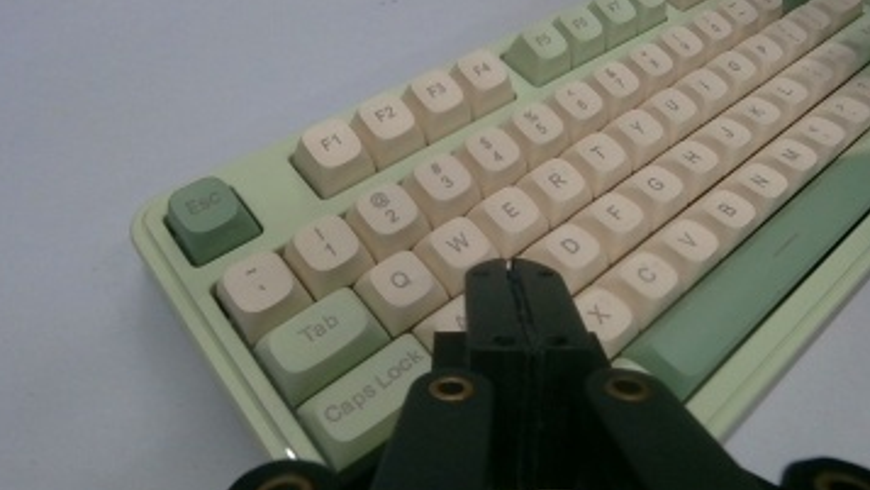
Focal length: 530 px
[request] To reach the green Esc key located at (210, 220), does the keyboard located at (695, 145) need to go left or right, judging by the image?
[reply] Left
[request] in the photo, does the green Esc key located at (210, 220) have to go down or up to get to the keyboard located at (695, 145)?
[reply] Up
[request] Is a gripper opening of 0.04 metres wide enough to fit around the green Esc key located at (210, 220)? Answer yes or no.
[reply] Yes
